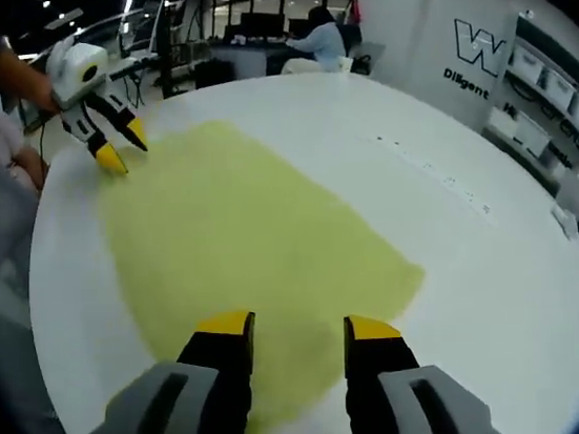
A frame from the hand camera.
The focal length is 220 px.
- Now determine: the desk at (x=251, y=60) or the surface at (x=420, y=254), which is farther from the camera?
- the desk at (x=251, y=60)
- What's the z-distance of the surface at (x=462, y=74) from the camera?
- approximately 1356 millimeters
- Looking at this photo, what's the depth of the surface at (x=407, y=325)?
- approximately 146 millimeters
